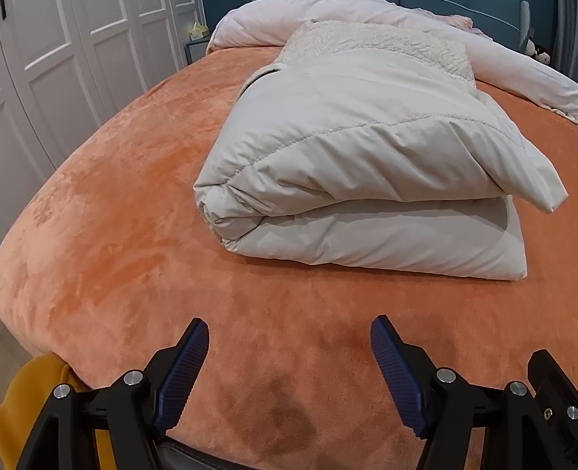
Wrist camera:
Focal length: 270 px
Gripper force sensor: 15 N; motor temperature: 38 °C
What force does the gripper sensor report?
15 N.
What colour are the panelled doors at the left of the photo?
The panelled doors are a pale grey or white.
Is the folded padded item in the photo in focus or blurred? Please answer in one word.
Focused.
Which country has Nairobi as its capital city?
Nairobi is the capital city of Kenya.
Relative to the camera, is the orange bed cover at x=114, y=230 farther off than the spot at x=339, y=430?
yes
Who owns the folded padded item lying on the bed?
The photo does not show who owns it.
